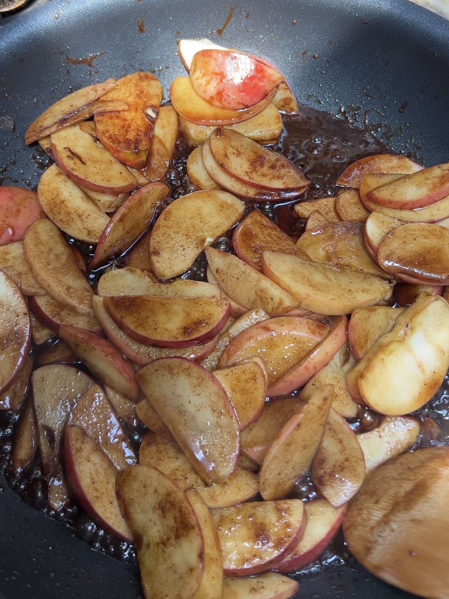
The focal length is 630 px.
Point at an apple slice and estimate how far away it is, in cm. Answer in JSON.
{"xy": [324, 284], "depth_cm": 31.4}
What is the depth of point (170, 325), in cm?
30.2
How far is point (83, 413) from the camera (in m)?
0.30
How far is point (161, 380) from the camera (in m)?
0.29
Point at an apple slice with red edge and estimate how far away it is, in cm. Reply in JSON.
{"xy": [194, 414], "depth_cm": 28.6}
